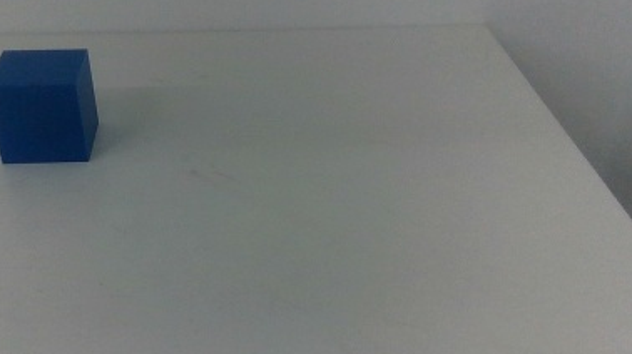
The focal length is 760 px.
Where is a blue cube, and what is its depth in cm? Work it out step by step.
Position in the image: (37, 87)
Edge pixels: (39, 51), (43, 161)
Apparent size = √((43 − 39)² + (161 − 51)²) = 110 px
Physical size ≈ 6.6 cm
Depth = focal length × physical size ÷ apparent size = 760 × 6.6 ÷ 110 = 45.6 cm
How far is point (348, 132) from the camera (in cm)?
48.8
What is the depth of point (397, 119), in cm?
50.2
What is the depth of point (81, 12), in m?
0.623
